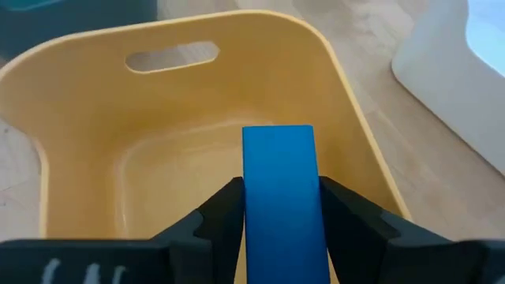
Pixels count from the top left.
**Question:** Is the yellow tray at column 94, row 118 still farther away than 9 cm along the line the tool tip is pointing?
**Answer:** no

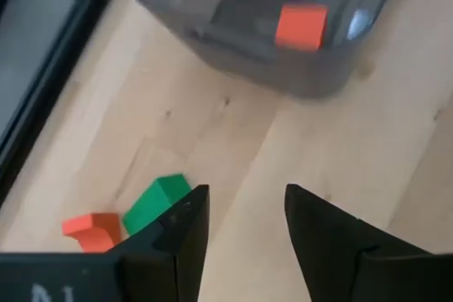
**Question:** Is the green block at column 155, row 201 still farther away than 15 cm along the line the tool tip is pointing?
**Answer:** no

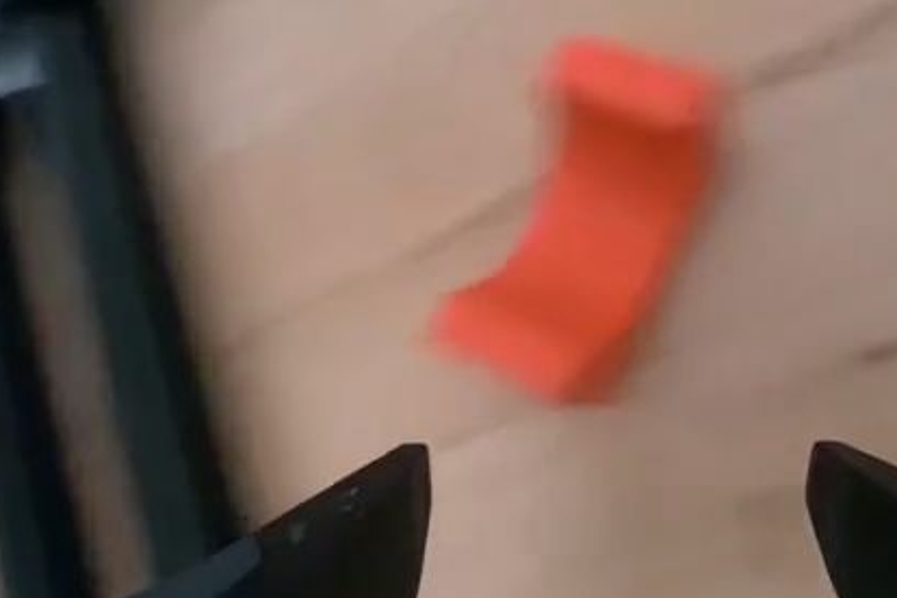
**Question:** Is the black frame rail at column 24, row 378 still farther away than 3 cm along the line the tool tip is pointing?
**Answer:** yes

